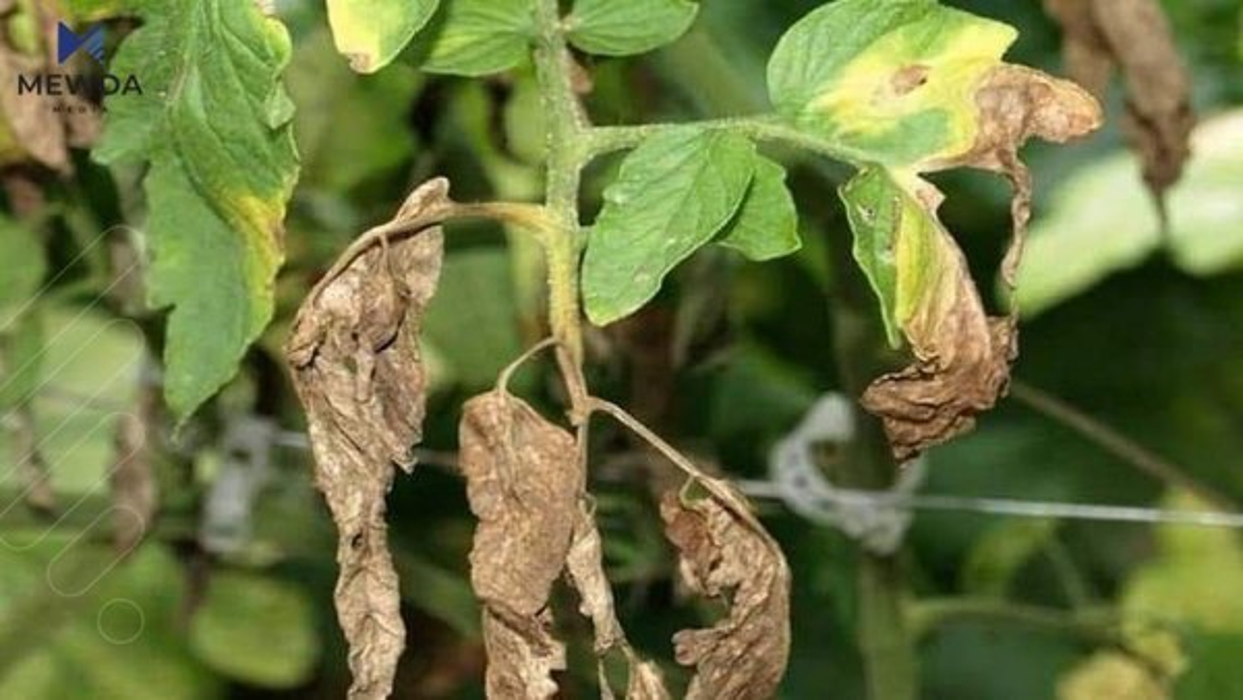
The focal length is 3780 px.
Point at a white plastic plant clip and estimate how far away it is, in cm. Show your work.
Pixel: (831, 500)
Opposite edges: (790, 433), (900, 541)
Span in pixels = sqrt((900 - 790)**2 + (541 - 433)**2) = 154 px
True span ~ 2.8 cm
Depth = focal length * true span / span in pixels = 3780 * 2.8 / 154 = 68.7 cm
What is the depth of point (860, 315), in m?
0.657
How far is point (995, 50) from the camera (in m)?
0.428
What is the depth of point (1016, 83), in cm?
42.5
